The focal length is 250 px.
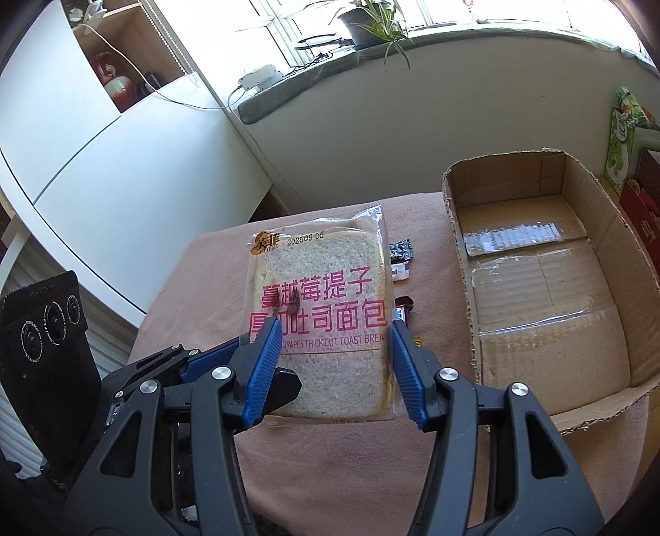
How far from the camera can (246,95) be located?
2.237 feet

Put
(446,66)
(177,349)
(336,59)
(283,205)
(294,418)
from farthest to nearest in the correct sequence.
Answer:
(283,205) > (336,59) > (446,66) > (177,349) > (294,418)

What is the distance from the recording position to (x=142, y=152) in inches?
18.24

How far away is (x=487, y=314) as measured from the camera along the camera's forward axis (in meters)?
0.186

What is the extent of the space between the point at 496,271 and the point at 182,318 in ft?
1.552

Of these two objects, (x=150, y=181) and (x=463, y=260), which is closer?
(x=463, y=260)

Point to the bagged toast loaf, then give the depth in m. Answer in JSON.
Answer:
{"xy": [319, 313], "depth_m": 0.115}

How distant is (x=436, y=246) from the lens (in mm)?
263

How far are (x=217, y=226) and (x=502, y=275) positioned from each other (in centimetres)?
71.2

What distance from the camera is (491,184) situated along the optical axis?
24.3 centimetres

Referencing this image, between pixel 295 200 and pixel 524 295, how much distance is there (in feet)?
2.782

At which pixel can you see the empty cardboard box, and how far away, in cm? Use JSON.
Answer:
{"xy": [548, 288], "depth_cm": 16.7}

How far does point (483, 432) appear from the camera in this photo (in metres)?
0.125

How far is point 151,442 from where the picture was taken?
0.130 feet

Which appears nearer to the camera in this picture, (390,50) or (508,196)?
(508,196)

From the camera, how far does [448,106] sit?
506 mm

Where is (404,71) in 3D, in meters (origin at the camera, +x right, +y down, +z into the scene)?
(0.177, -0.455, 0.471)

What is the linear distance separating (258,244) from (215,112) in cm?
77.0

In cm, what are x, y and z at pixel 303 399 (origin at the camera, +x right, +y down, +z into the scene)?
(-1.3, 6.5, 10.6)
